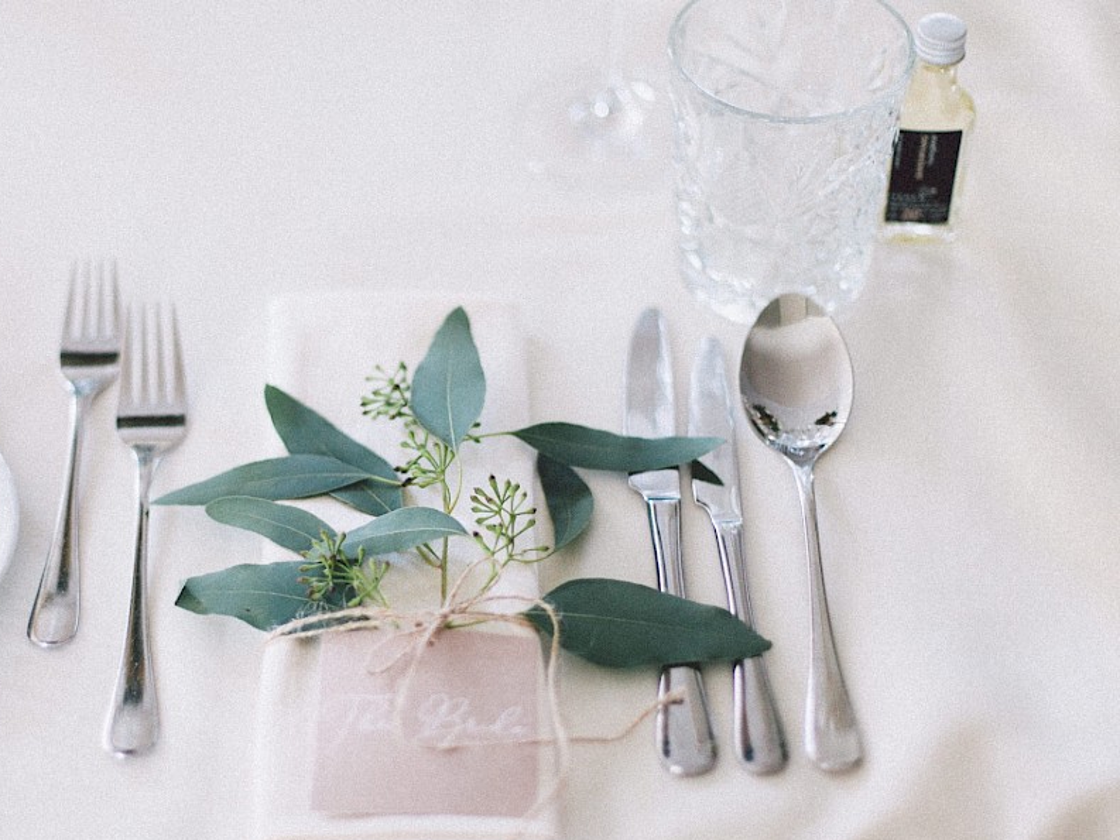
The photo places the dinner knife at (667, 547) at a depth of 746 mm.
As far as I can tell, the silver cutlery at (802, 434) is 782 mm from the camera.
Of the two, the eucalyptus sprig at (430, 528) and the spot at pixel (523, 182), the farther is the spot at pixel (523, 182).
